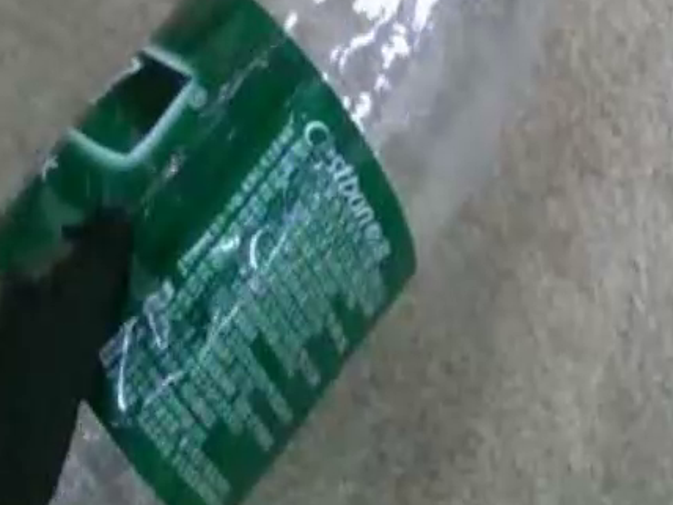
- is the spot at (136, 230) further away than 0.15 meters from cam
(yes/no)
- No.
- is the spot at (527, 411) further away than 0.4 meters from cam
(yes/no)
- No.
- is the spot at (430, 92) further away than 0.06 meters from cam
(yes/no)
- Yes.
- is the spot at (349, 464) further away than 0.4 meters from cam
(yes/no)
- No.
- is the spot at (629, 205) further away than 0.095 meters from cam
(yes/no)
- Yes.
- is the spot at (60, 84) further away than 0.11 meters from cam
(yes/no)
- Yes.
